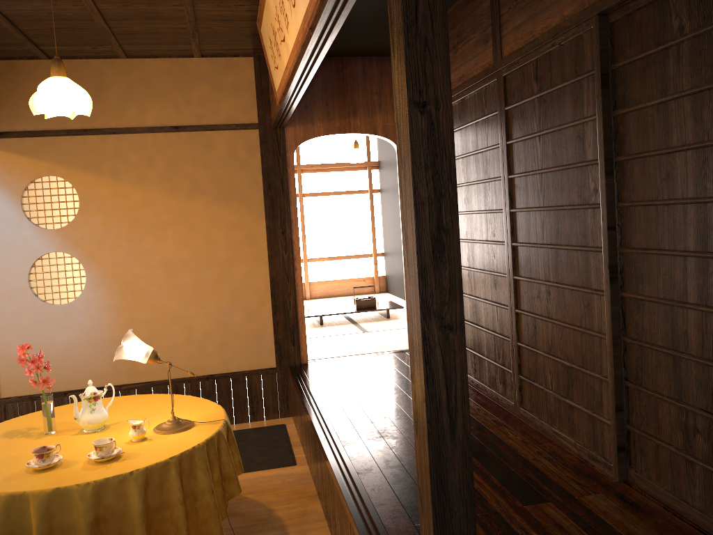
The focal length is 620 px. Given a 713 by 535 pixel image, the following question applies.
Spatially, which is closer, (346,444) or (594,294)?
(594,294)

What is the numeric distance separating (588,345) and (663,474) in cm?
62

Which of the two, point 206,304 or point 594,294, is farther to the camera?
point 206,304

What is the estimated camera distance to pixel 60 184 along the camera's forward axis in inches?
291

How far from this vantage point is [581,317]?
2.91 m

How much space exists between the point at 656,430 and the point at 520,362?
3.61ft

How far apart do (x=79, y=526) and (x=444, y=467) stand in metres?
1.72

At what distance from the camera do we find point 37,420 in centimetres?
329

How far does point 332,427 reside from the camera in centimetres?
363

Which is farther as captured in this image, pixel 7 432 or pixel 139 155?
pixel 139 155

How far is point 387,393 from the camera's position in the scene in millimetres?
4248

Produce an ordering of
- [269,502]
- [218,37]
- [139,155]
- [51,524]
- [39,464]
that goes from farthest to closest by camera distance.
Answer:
1. [139,155]
2. [218,37]
3. [269,502]
4. [39,464]
5. [51,524]

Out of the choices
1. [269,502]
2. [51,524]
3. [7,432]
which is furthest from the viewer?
[269,502]

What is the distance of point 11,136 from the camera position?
474 cm

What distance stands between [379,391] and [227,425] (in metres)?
1.46

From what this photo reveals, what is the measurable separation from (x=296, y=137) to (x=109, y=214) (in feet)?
5.34

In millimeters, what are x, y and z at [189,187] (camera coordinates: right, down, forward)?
(-1364, -510, 5027)

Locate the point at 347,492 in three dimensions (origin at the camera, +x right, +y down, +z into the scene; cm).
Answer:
(-4, 109, 275)

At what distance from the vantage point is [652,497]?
2.53 m

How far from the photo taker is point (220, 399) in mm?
5137

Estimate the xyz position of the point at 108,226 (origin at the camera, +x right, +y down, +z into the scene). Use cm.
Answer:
(-197, -19, 491)

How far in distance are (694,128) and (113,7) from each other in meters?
3.31

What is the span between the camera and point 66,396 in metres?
4.89
